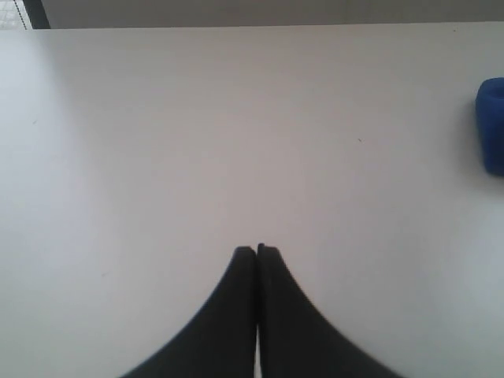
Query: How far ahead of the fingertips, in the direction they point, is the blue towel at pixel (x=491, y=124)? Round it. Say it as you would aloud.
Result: twenty-seven centimetres
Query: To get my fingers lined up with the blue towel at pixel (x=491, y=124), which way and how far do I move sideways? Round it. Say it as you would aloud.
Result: right: twenty-three centimetres
